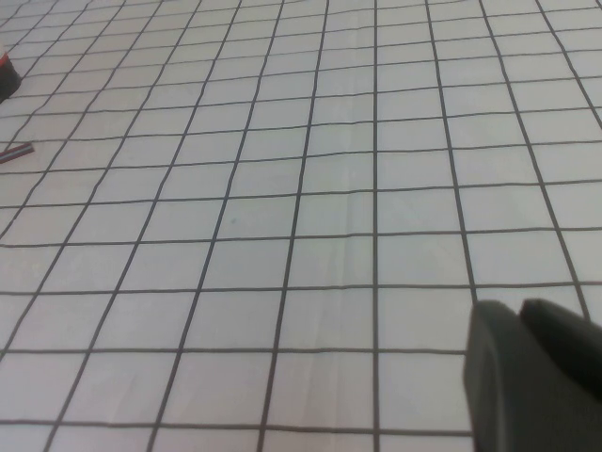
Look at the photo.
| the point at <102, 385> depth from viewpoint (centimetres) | 28.5 |
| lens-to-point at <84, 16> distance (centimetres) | 67.7 |
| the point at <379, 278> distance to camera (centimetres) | 30.6 |
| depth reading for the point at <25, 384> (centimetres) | 29.4 |
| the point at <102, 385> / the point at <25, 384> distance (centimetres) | 4.3 |
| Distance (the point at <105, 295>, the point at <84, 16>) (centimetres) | 47.1 |
